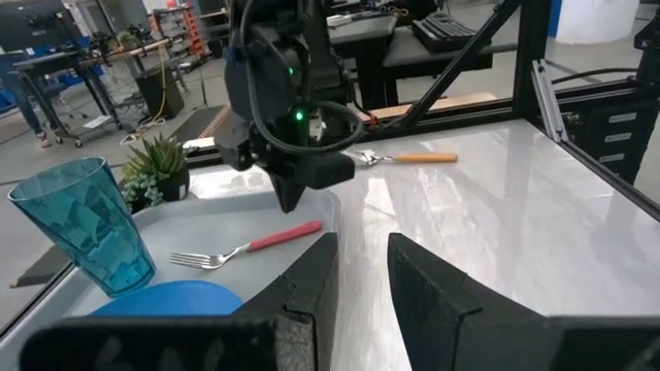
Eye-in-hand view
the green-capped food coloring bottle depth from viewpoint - no green-capped food coloring bottle in this image
